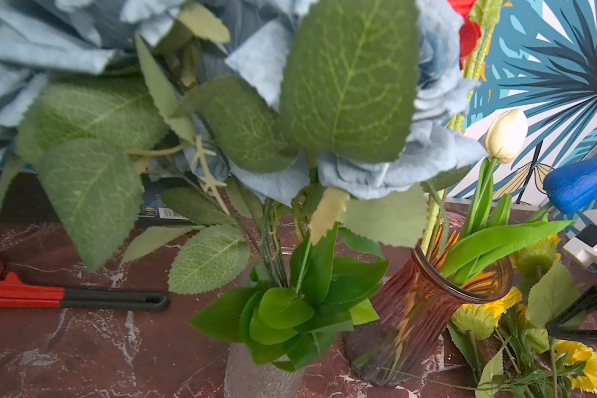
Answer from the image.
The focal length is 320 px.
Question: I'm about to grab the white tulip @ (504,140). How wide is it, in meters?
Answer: approx. 0.034m

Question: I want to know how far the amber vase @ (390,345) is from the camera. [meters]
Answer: approx. 0.353m

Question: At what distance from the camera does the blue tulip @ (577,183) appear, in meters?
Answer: approx. 0.241m

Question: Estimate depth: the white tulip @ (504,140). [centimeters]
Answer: approx. 28.6cm

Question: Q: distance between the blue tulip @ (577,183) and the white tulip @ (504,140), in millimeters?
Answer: approx. 71mm

